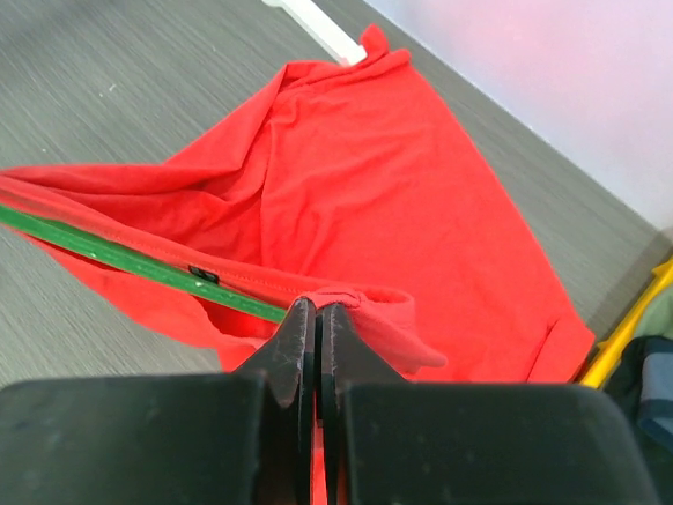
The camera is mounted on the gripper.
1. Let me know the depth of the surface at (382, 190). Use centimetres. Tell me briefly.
The depth is 54.9 cm.
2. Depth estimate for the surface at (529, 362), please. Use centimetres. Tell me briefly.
Approximately 46.5 cm.
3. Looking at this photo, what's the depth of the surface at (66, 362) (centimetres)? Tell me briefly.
Depth: 45.8 cm.
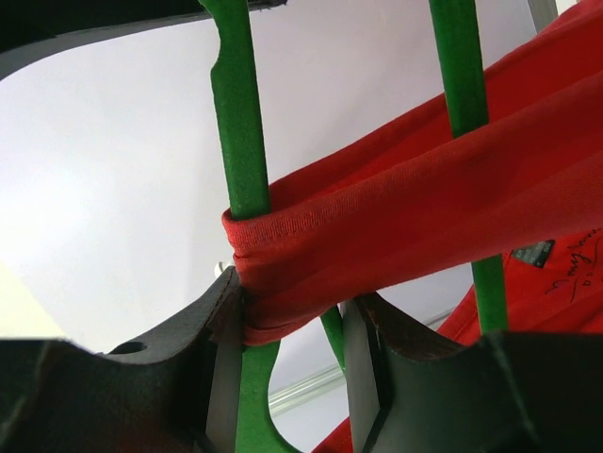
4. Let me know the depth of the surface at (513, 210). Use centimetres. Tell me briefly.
The depth is 10.8 cm.
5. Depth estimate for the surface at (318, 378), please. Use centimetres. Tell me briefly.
Approximately 70.0 cm.
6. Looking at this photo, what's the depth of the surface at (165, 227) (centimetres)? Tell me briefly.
Depth: 61.4 cm.
